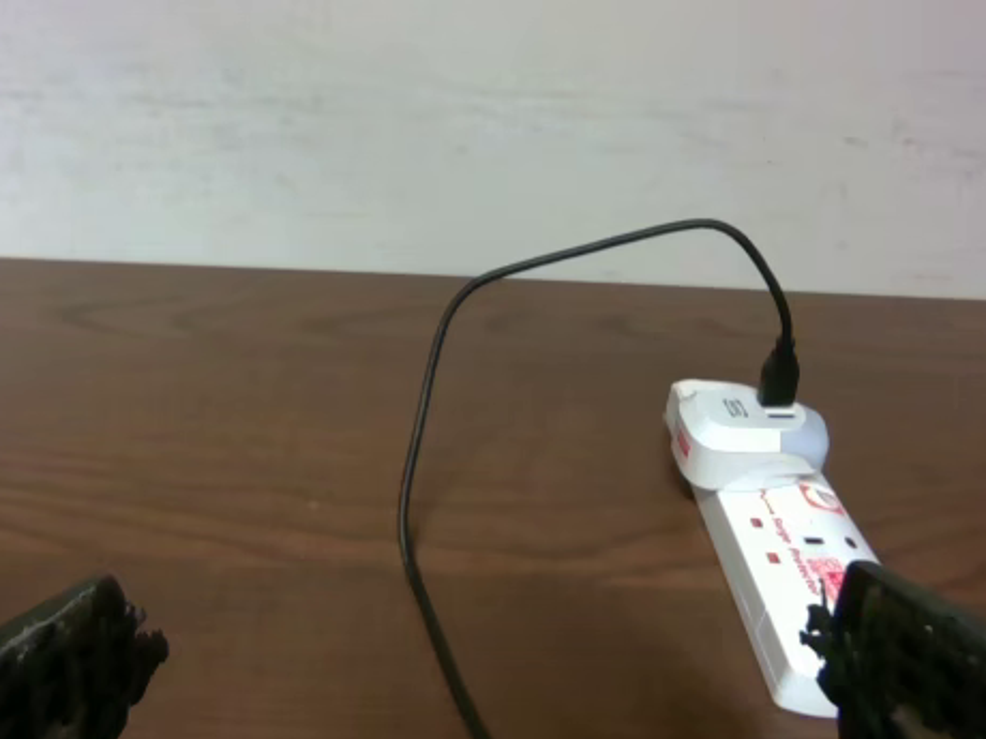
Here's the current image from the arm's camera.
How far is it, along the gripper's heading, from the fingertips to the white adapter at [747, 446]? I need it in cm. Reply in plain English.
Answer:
Moving straight along its axis, the tool tip reaches the level of the white adapter after 21.5 cm.
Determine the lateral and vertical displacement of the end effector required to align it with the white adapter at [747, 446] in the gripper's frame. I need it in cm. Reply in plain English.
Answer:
In the gripper's frame, pointing the fingers straight at the white adapter at [747, 446] calls for a shift of 13.1 cm right and 9.3 cm down.
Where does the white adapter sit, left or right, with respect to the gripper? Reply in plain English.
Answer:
Relative to the gripper, the white adapter is on the right.
